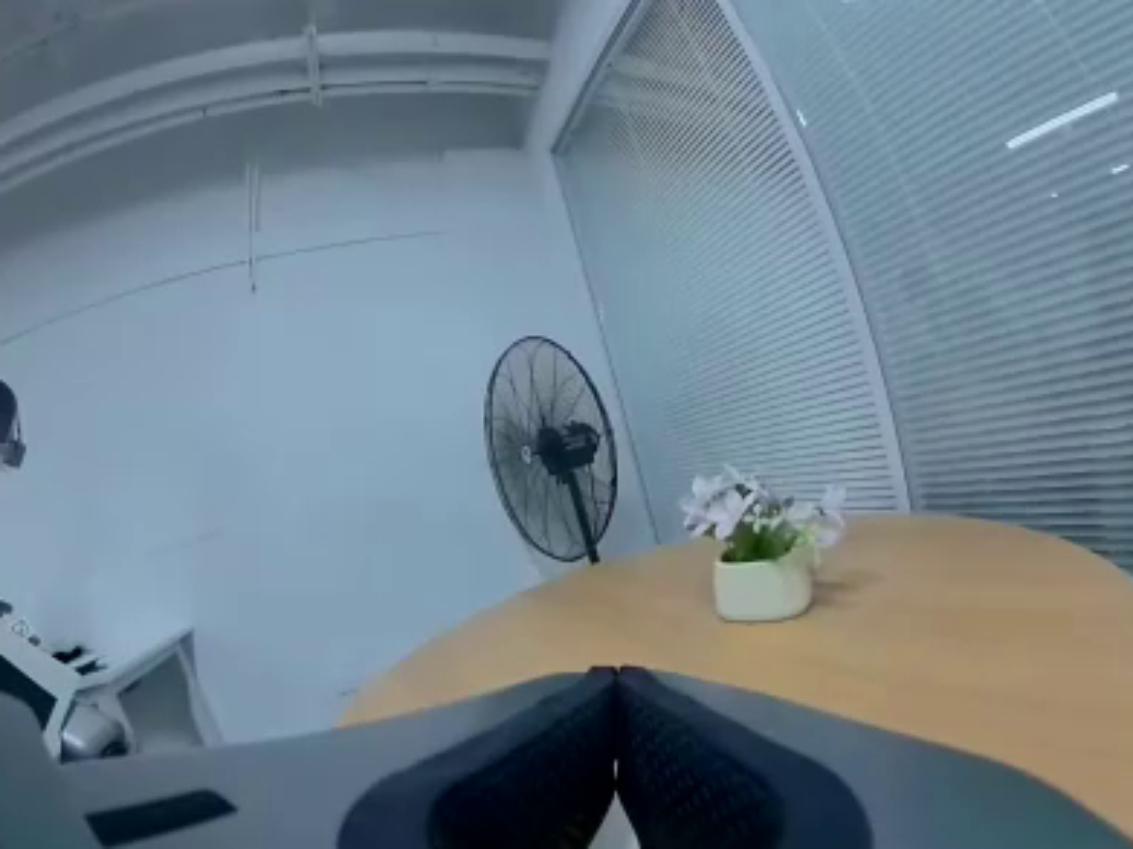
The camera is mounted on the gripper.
The black fan at (546, 424) measures 0.4 m across.
The distance from the camera to the black fan at (546, 424) comes out to 1.5 m.
Lengthwise, the black fan at (546, 424) comes in at around 0.8 m.
